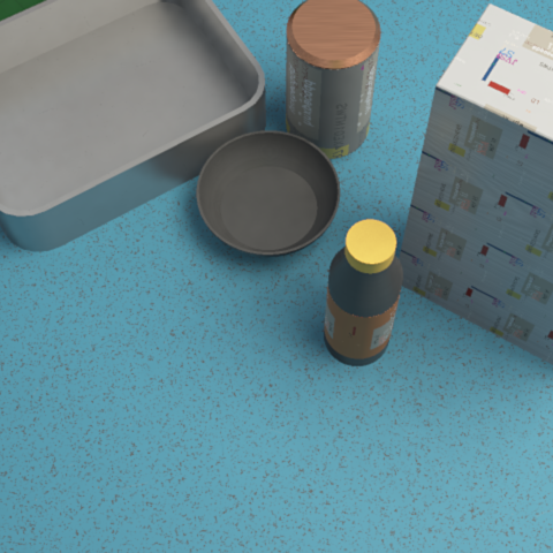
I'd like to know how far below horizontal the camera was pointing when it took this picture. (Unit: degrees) 64 deg
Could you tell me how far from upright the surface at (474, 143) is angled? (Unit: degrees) 0 deg
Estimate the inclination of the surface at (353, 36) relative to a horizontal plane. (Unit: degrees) 0 deg
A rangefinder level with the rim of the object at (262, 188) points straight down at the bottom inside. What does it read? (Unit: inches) 1.0 inches
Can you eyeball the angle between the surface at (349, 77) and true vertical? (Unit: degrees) 0 deg
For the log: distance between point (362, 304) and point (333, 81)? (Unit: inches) 6.7 inches
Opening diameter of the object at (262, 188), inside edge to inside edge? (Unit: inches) 4.0 inches
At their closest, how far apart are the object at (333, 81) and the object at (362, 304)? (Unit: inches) 4.9 inches
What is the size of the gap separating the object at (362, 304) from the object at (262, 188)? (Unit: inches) 1.8 inches
